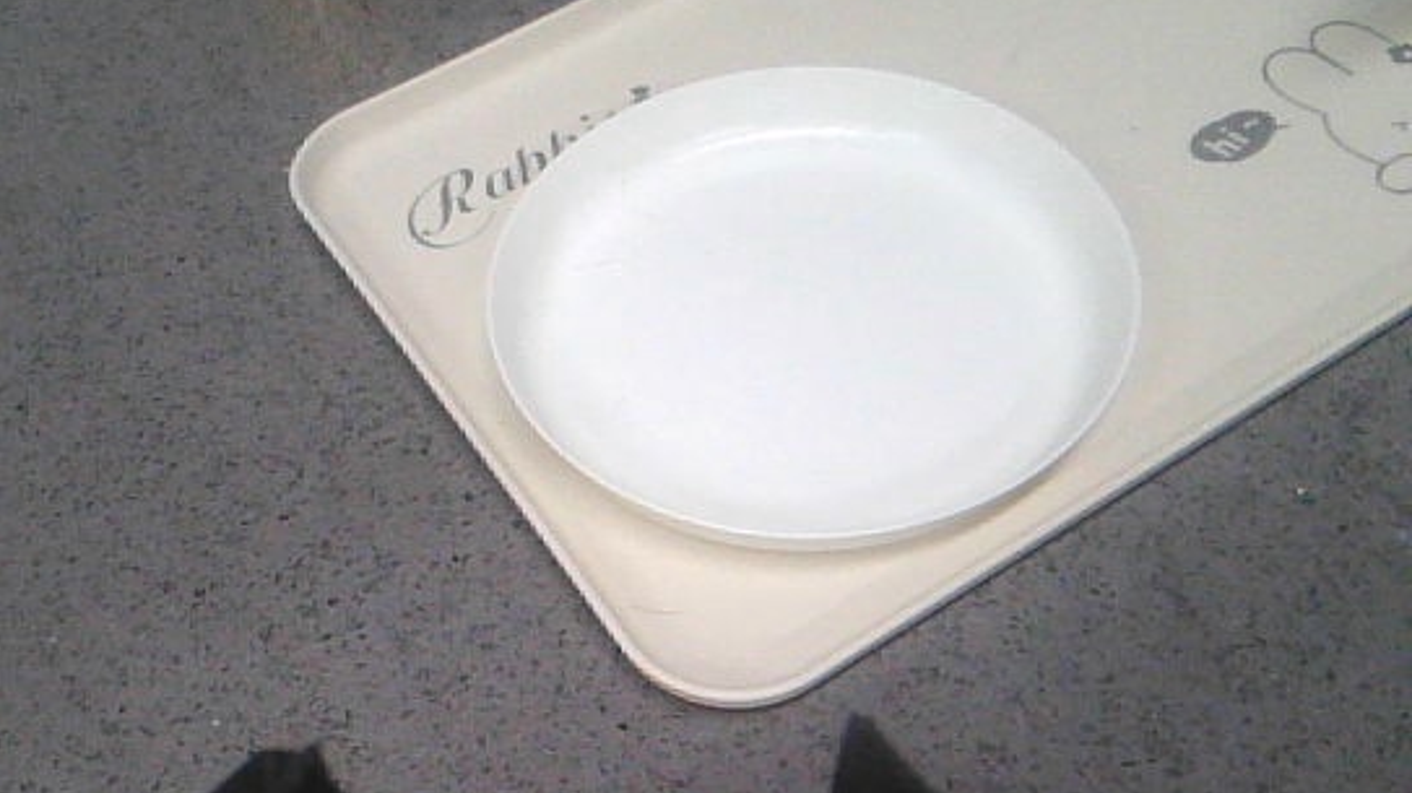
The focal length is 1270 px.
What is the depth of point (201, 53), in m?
0.493
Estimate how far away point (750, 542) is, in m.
0.332
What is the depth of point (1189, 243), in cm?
38.0
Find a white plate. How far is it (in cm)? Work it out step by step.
Pixel: (815, 308)
Opposite edges: (490, 308), (1137, 308)
Span in pixels = 1137 − 490 = 647 px
True span ≈ 18.1 cm
Distance from the camera = focal length × true span ÷ span in pixels = 1270 × 18.1 ÷ 647 = 35.5 cm
